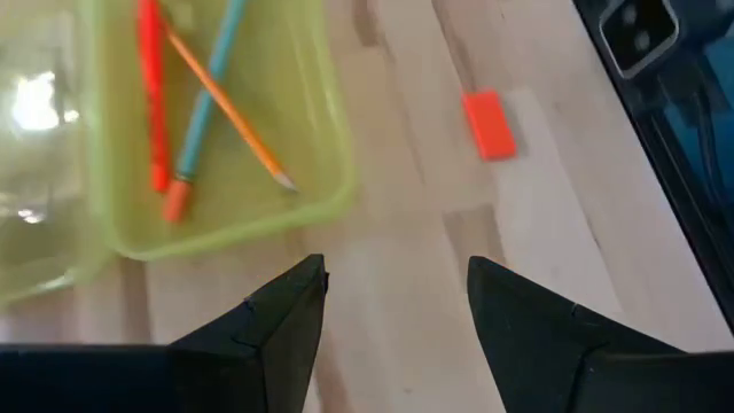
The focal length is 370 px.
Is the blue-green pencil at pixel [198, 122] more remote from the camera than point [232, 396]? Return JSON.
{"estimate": true}
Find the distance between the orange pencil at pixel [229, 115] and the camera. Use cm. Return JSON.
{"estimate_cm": 23.3}
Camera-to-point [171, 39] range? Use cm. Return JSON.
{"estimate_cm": 25.3}
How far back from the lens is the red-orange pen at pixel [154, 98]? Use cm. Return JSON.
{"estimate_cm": 24.1}
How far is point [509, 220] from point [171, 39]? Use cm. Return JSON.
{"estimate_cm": 25.4}
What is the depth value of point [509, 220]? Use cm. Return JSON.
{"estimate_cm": 22.2}
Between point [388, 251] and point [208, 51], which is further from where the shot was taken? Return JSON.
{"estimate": "point [208, 51]"}
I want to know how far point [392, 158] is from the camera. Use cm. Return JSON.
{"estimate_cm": 23.4}
